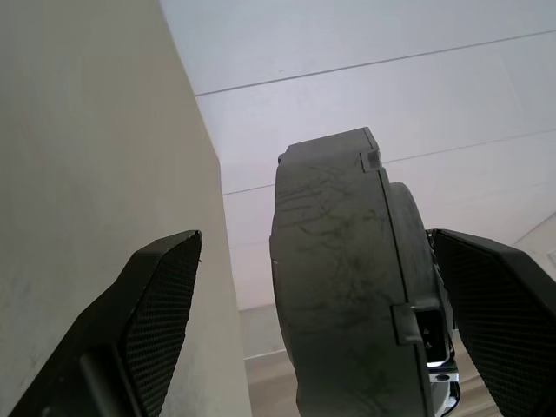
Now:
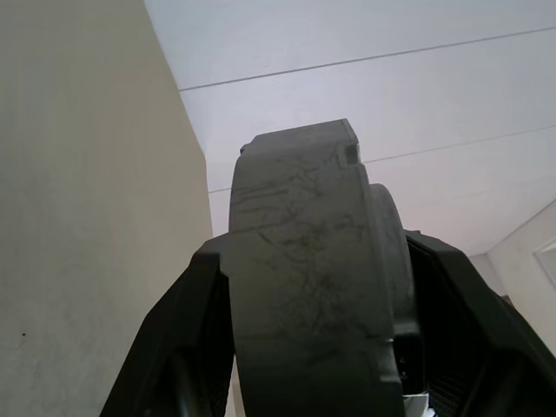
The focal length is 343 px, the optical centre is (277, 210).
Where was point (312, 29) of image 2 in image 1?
[325, 35]
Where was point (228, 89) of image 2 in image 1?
[243, 94]
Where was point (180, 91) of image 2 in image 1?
[196, 96]
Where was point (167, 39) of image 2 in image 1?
[184, 46]
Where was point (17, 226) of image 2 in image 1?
[67, 218]
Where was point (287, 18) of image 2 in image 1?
[301, 24]
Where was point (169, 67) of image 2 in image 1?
[187, 73]
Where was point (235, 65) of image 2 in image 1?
[250, 70]
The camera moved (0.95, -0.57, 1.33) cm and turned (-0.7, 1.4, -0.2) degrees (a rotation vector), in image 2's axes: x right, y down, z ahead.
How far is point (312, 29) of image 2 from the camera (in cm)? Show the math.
Same point in image 1: (325, 35)
Lens distortion: small
Without the rotation = (325, 35) rotated by (0.7, -1.4, 0.2) degrees = (317, 30)
Shift in x = 317 - 312 = 5 px, too small to triangulate
Estimated depth ≈ 55.4 cm
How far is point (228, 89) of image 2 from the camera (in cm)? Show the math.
Same point in image 1: (243, 94)
Lens distortion: small
Without the rotation = (243, 94) rotated by (0.7, -1.4, 0.2) degrees = (235, 89)
Shift in x = 235 - 228 = 7 px, too small to triangulate
Estimated depth ≈ 61.4 cm
